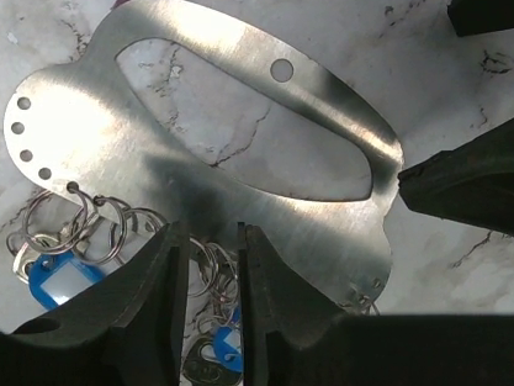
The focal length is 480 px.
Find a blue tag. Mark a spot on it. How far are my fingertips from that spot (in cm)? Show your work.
Where the fingertips would meet: pixel (212, 236), depth ≈ 14.9 cm
Blue tag: pixel (62, 276), depth ≈ 17.4 cm
Ahead = object depth − fingertip depth = 17.4 − 14.9 = 2.5 cm
Right of the fingertips ≈ -5.6 cm
Down from the fingertips ≈ 1.8 cm
Total distance = √(ahead² + right² + down²) = √(2.5² + (-5.6)² + 1.8²) = 6.4 cm
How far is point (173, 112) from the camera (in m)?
0.170
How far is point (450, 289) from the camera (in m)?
0.195
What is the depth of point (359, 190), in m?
0.183
